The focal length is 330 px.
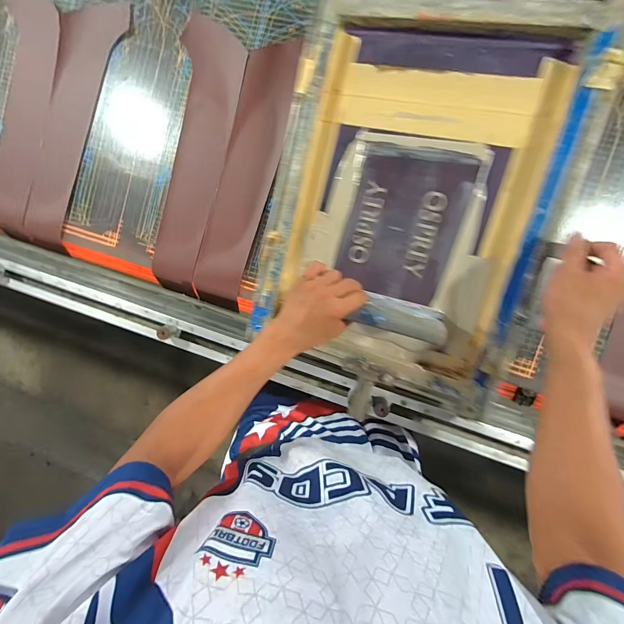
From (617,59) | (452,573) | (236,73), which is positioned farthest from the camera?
(236,73)

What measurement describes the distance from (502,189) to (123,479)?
1.843 ft

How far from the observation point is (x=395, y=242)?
506mm

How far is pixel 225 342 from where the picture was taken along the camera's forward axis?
0.565 metres

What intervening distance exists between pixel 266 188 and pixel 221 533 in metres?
0.502

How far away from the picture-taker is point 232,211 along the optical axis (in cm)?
58.2

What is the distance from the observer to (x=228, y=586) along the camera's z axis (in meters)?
0.221

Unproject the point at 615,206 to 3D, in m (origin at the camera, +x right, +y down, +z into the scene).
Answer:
(0.460, -0.165, 0.511)

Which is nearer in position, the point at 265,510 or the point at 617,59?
the point at 265,510

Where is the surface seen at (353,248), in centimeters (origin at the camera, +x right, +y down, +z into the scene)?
(6.5, -10.6, 52.4)

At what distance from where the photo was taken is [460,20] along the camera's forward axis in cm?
41.1

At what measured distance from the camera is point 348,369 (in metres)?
0.535

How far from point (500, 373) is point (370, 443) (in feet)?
0.718

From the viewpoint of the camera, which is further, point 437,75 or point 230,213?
point 230,213

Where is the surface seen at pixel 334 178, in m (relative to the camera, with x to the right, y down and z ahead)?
(0.034, -0.216, 0.509)

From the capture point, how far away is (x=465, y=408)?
19.94 inches

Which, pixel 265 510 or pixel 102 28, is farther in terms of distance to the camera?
pixel 102 28

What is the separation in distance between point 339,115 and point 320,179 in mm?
100

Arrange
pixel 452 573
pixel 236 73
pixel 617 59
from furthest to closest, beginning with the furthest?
pixel 236 73, pixel 617 59, pixel 452 573

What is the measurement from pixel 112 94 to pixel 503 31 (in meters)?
0.660

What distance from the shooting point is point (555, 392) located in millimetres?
379

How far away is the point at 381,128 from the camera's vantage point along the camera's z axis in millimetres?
483

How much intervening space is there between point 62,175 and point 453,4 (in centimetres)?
72.8
